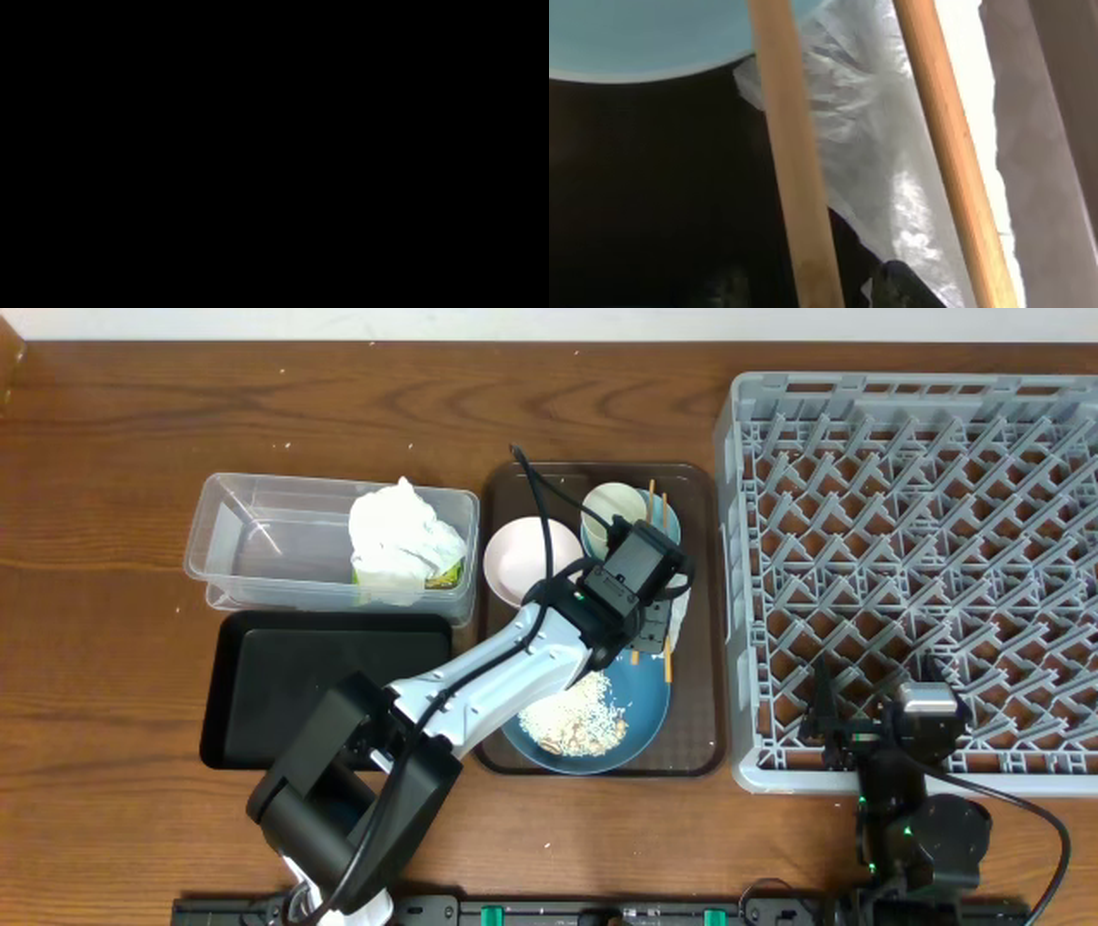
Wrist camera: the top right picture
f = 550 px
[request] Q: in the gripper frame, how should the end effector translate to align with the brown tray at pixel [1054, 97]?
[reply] Adjust 7.5 centimetres right and 0.1 centimetres up.
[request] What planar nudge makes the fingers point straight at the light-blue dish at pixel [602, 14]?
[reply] The move is 4.9 centimetres left and 3.1 centimetres up.
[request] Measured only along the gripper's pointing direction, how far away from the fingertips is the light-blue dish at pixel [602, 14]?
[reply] 5.9 centimetres forward.
